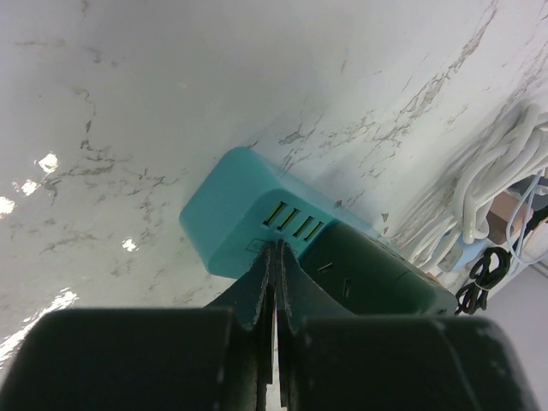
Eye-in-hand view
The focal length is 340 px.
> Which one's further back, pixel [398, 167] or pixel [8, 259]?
Pixel [398, 167]
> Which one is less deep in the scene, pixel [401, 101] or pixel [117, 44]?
Pixel [117, 44]
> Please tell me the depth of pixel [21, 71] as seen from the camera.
~0.092 m
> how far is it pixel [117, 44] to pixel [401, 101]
~0.144 m
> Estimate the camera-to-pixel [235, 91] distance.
~0.129 m
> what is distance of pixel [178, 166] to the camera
~0.137 m
